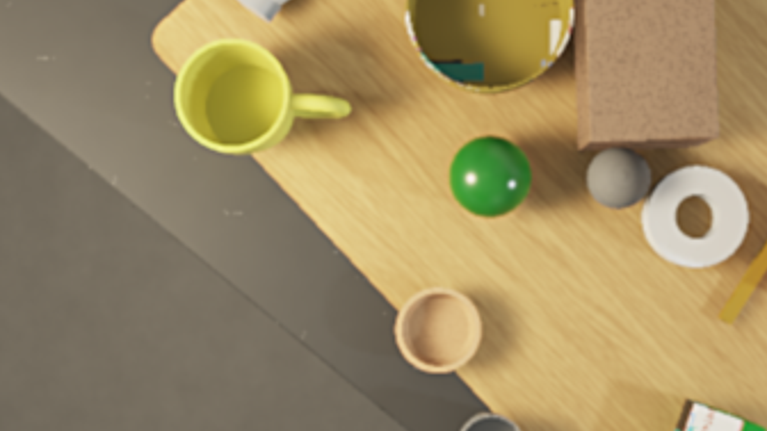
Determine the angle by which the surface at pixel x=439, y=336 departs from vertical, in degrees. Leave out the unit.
90
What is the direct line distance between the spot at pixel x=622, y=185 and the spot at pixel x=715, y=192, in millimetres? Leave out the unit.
72
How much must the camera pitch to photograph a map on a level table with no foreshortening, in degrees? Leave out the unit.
4
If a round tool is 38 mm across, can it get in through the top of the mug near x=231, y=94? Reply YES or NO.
YES.
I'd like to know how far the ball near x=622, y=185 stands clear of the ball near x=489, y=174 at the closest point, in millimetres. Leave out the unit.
39
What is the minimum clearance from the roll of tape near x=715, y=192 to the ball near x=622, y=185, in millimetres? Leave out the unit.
5
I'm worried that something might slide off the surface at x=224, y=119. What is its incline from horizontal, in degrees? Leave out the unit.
1
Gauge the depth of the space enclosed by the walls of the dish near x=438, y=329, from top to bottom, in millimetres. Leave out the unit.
17
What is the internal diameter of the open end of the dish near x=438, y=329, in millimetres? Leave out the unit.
51
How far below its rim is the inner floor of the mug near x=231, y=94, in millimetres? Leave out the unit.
58
